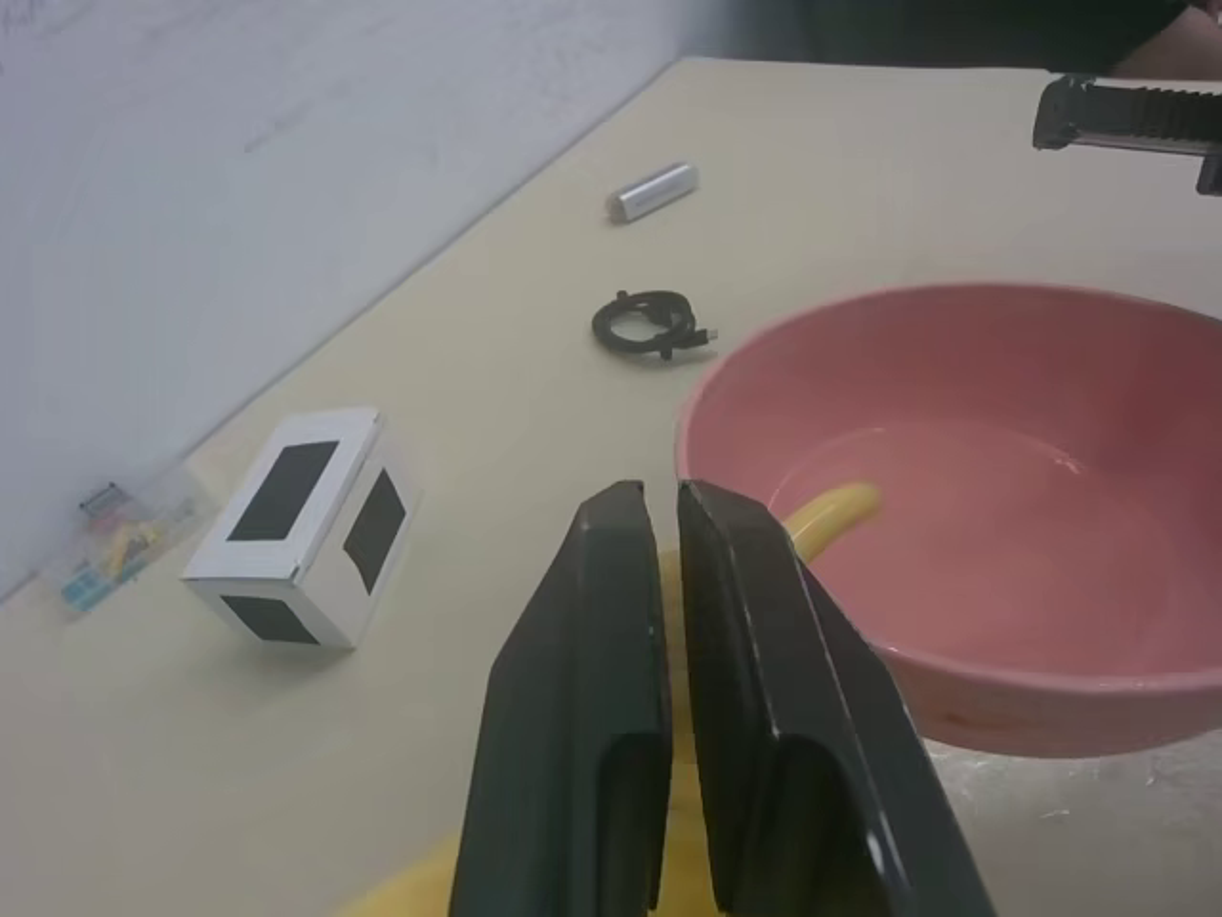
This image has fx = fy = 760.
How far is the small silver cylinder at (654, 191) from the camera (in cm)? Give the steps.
True size ≈ 8.8 cm
Edges: (607, 215), (698, 170)
Size in pixels = √((698 − 607)² + (215 − 170)²) = 102 px
Distance from the camera = focal length × true size ÷ size in pixels = 760 × 8.8 ÷ 102 = 65.6 cm
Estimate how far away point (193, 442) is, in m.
0.58
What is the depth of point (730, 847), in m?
0.07
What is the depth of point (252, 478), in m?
0.41
